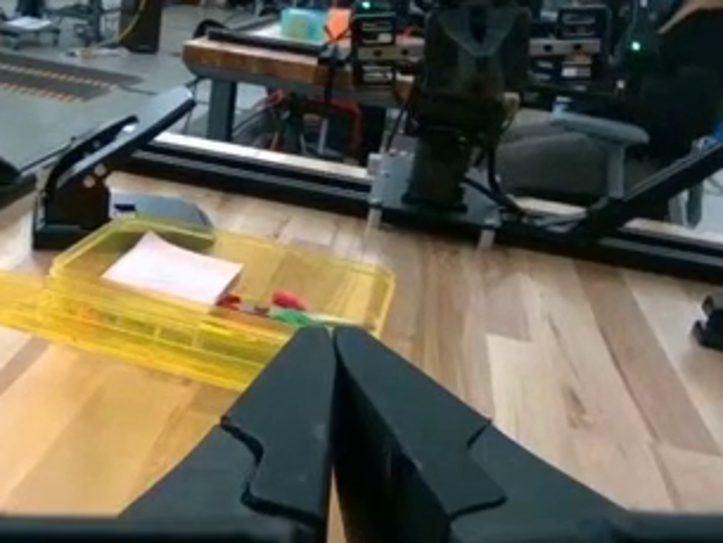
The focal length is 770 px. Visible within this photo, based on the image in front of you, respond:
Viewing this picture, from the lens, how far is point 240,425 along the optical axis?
0.074 meters

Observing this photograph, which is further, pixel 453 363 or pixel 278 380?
pixel 453 363

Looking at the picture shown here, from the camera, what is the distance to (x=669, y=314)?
67.1 cm

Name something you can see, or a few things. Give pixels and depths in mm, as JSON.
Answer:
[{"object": "case", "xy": [138, 335], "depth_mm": 445}]

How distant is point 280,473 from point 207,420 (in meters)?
0.359

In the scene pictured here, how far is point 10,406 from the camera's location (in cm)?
38.7

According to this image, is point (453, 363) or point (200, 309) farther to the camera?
point (453, 363)

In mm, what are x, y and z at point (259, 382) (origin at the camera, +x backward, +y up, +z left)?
(-85, -12, 12)

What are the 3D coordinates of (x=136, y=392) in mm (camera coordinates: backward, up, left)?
(-420, -67, 126)

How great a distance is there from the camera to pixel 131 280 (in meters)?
0.494

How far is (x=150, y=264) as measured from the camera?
521mm

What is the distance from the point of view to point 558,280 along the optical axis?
2.308ft

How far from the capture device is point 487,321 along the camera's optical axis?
0.596 m

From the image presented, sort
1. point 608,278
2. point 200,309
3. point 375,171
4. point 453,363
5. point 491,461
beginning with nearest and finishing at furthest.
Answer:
point 491,461 → point 200,309 → point 453,363 → point 608,278 → point 375,171

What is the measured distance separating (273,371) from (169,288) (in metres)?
0.425

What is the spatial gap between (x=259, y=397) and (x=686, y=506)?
40.2 cm

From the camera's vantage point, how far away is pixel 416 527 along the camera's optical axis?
0.072 m

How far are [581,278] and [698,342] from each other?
0.117 meters
